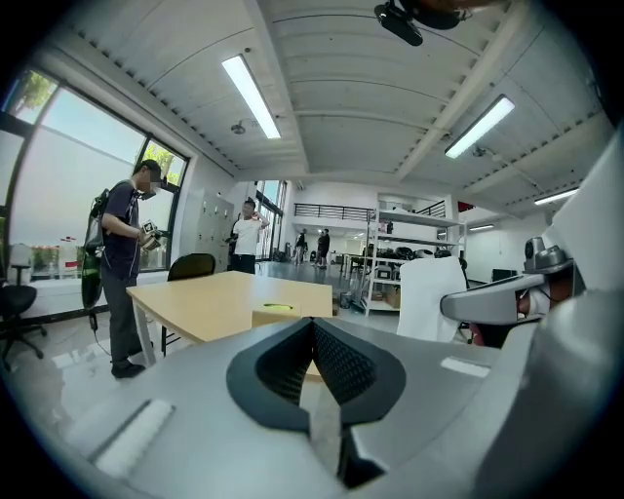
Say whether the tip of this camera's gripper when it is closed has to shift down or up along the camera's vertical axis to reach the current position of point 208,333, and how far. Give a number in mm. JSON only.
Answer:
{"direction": "down", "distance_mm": 217}

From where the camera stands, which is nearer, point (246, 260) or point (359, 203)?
point (246, 260)

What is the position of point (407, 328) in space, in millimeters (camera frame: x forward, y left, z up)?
(138, -108, -93)

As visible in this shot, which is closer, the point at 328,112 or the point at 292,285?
the point at 292,285

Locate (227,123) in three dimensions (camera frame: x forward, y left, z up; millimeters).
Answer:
(1651, 1276, 1887)

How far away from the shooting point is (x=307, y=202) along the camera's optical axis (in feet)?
17.391

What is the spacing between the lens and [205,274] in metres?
1.028

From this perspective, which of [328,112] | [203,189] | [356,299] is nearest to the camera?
[328,112]

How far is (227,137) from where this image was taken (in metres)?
1.986

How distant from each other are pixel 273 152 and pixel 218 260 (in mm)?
2319

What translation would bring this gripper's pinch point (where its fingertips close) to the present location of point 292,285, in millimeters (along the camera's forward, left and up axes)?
(1048, 168, -251)

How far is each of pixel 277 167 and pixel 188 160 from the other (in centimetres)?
179.8

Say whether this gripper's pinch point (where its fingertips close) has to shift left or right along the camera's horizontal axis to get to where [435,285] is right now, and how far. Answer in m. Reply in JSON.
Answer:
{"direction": "right", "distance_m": 0.128}

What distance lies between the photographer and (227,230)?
2.688 meters

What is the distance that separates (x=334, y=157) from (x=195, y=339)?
10.037ft

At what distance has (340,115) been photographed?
1.526 m

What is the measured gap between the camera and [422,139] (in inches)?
61.91

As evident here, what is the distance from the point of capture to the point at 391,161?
2.342 meters

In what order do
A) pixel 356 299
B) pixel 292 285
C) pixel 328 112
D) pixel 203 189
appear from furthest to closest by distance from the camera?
pixel 356 299 → pixel 203 189 → pixel 328 112 → pixel 292 285

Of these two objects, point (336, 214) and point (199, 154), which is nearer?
point (199, 154)

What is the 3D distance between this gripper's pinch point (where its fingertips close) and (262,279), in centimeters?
123.8

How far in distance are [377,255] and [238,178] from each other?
3464 millimetres

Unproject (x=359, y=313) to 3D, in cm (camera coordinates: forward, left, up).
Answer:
(236.1, -82.0, -114.5)

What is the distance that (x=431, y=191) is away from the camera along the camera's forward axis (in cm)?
263.6

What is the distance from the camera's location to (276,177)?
303.5cm

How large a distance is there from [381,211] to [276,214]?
12.675 ft

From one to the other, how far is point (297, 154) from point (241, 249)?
6.653 ft
